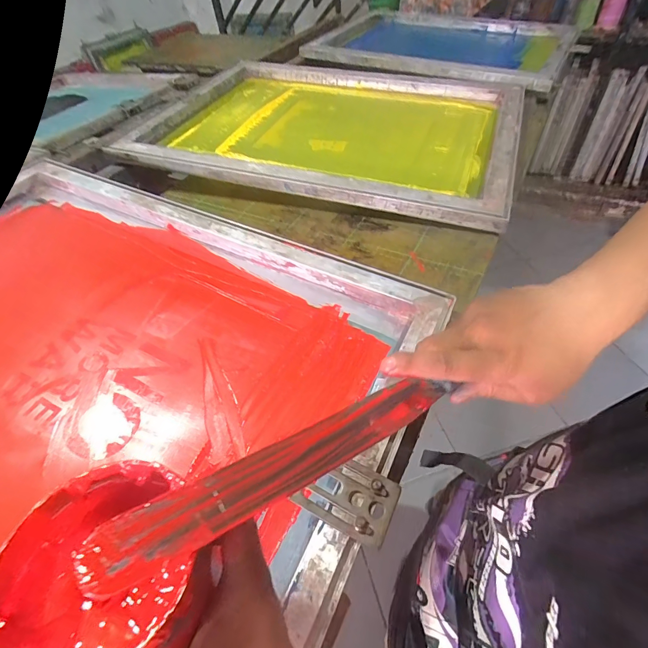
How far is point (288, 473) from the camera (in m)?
0.19
